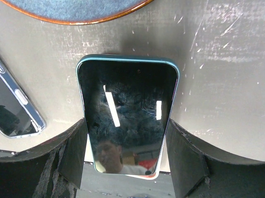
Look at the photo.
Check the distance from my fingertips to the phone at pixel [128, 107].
2.7cm
